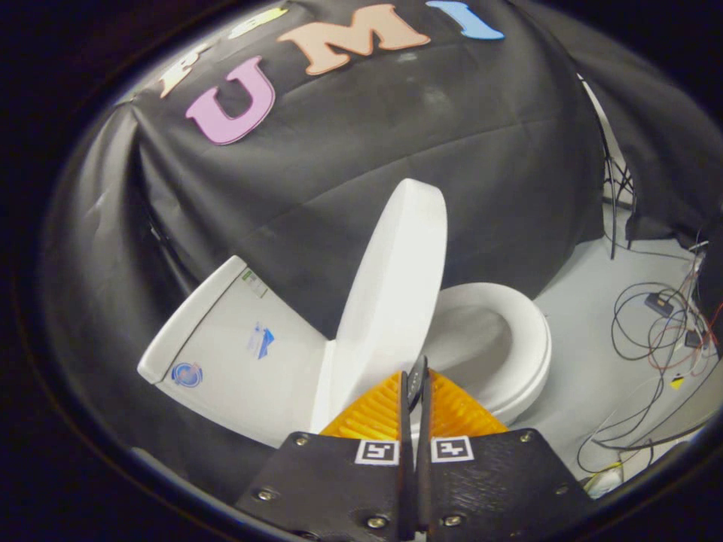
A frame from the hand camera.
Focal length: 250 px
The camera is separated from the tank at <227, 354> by 13.4 inches.
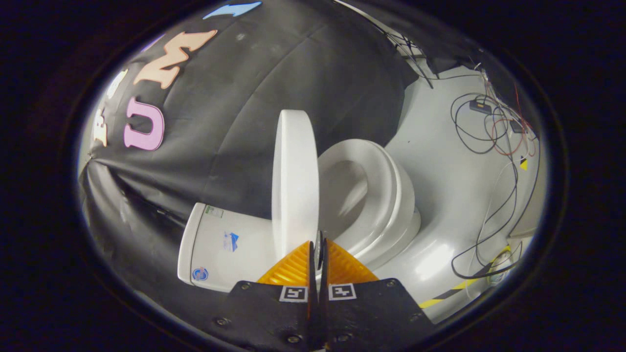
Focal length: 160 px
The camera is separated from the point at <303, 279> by 3.2 inches.
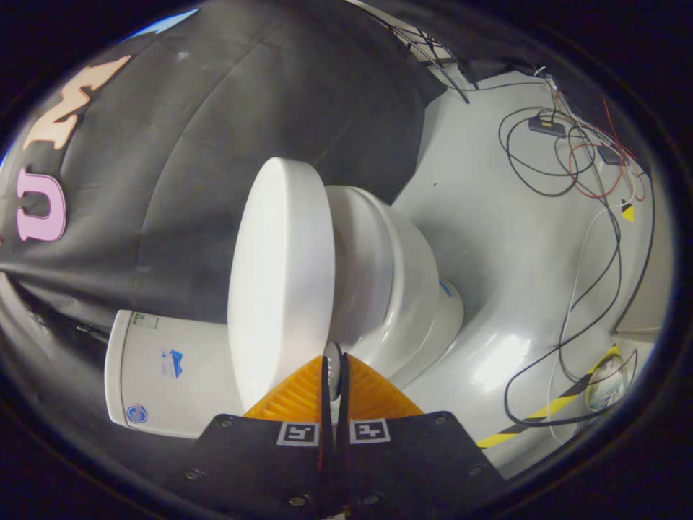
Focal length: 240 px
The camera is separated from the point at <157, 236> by 21.2 inches.
